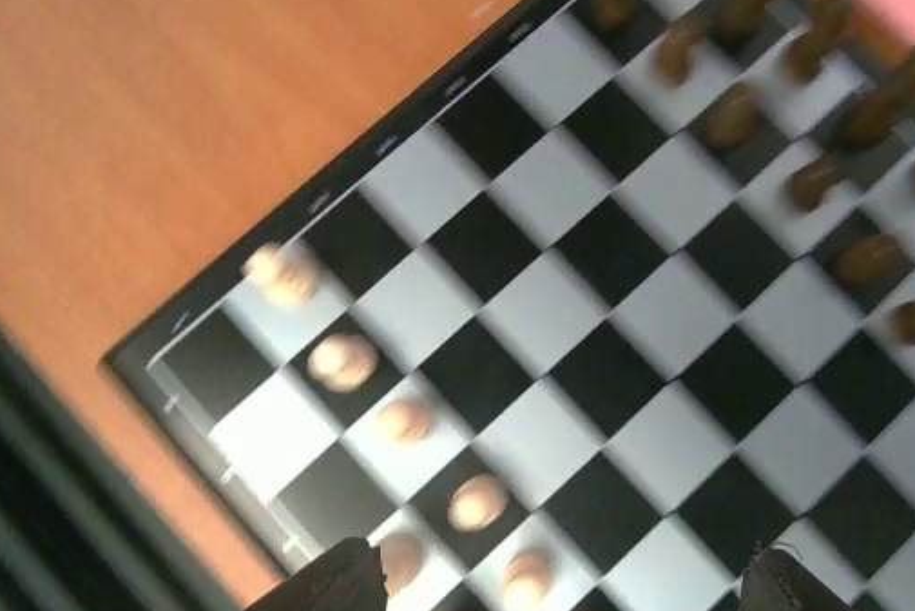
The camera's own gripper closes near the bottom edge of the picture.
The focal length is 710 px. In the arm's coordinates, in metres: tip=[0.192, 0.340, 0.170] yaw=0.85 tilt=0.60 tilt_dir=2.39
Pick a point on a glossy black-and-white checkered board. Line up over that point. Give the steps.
Glossy black-and-white checkered board: pixel (624, 327)
Spot straight below the gripper: (563, 498)
Gap right in the picture: about 0.020 m
Gap up in the picture: about 0.059 m
Picture right, in the arm's axes = (cos(yaw), sin(yaw)) = (cos(0.85), sin(0.85)) = (0.660, 0.751)
Picture up, in the arm's axes = (-sin(yaw), cos(yaw)) = (-0.751, 0.660)
Move = gap right * picture right + gap up * picture up = 0.020 * (0.660, 0.751) + 0.059 * (-0.751, 0.660) = (-0.031, 0.054) m
New position = tip + move = (0.192, 0.340) + (-0.031, 0.054) = (0.161, 0.394) m
Distance to move = sqrt((-0.031)^2 + 0.054^2) = 0.062 m
Lined up before moving (within 0.02 m)? 0.062 >= 0.02, so no
